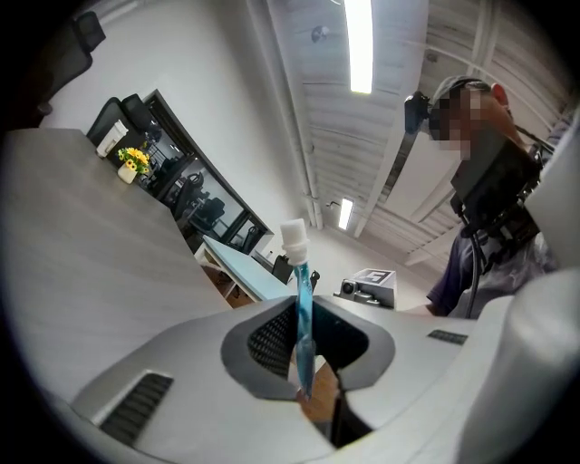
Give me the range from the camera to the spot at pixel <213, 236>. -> Estimated at 2.44 metres.
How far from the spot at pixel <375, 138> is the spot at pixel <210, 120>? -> Close to 2.13 metres.
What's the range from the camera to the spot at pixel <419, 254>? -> Around 2.70 metres.
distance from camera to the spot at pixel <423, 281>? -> 2.95 metres or so.
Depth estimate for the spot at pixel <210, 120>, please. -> It's roughly 1.19 metres from the lens.
